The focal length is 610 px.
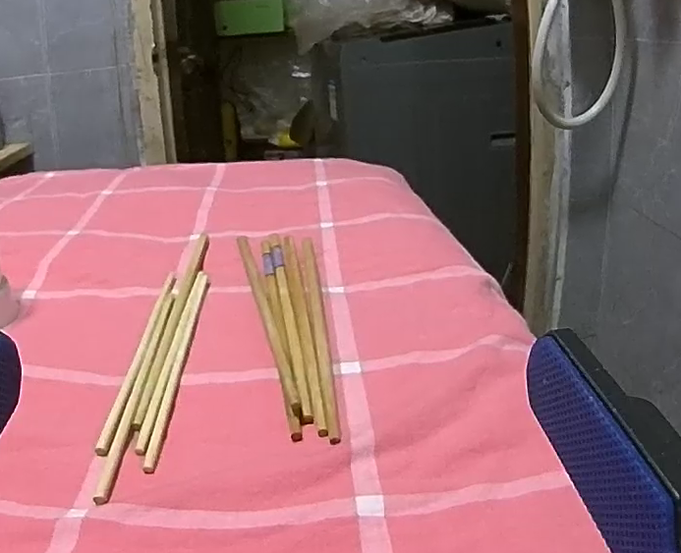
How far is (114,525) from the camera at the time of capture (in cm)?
19.6

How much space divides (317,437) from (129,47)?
34.67 inches

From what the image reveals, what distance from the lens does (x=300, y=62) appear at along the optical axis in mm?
2107

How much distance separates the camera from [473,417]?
9.98 inches

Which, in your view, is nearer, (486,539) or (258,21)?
(486,539)

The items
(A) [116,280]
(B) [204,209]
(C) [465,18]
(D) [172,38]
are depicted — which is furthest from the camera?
(C) [465,18]

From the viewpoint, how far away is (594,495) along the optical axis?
0.298 ft

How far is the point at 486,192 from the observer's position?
4.806 ft

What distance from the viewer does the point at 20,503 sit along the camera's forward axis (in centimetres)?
20.1

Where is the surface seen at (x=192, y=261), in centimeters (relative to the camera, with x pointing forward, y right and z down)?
(42.4, -10.5, -0.9)

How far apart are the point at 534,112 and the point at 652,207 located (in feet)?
0.967

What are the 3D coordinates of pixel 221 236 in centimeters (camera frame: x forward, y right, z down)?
(48.8, -9.7, -3.2)

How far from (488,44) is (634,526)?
1.433 meters

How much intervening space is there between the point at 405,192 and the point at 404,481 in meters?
0.387

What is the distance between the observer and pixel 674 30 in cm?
76.5

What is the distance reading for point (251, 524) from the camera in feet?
0.660

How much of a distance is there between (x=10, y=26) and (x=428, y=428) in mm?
1004

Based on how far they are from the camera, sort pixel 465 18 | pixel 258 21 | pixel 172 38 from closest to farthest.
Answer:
1. pixel 172 38
2. pixel 465 18
3. pixel 258 21

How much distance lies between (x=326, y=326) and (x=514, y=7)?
96.7 centimetres

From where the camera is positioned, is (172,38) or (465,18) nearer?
(172,38)

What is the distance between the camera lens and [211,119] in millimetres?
1766

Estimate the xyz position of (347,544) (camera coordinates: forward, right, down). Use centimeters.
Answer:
(19.2, 0.4, 9.2)
